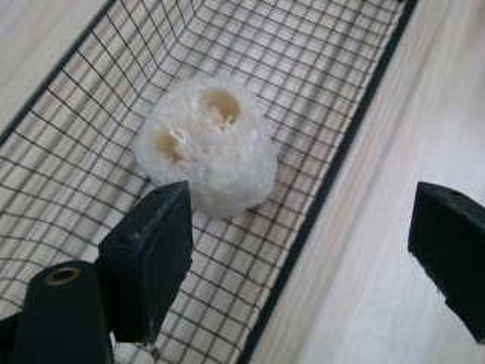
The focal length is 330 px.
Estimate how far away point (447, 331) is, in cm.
20.4
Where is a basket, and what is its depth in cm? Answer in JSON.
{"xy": [50, 190], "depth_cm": 22.3}
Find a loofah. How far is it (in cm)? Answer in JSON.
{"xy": [205, 146], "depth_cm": 14.5}
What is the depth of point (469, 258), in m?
0.075
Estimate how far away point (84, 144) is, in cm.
23.2
